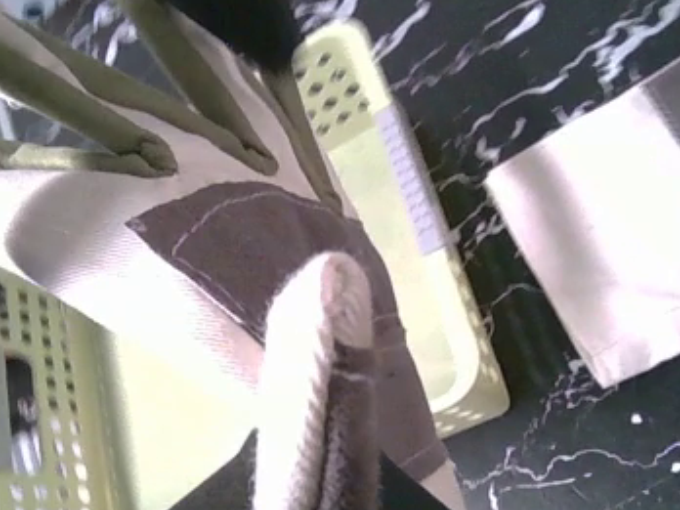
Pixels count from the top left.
depth to the basket near (x=456, y=344) (inches): 12.2
Euclidean distance point (x=444, y=288) to point (x=548, y=24) (inches): 7.7
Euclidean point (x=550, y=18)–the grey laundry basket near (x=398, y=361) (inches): Not in this picture
depth reading for point (x=24, y=393) (inches): 18.5
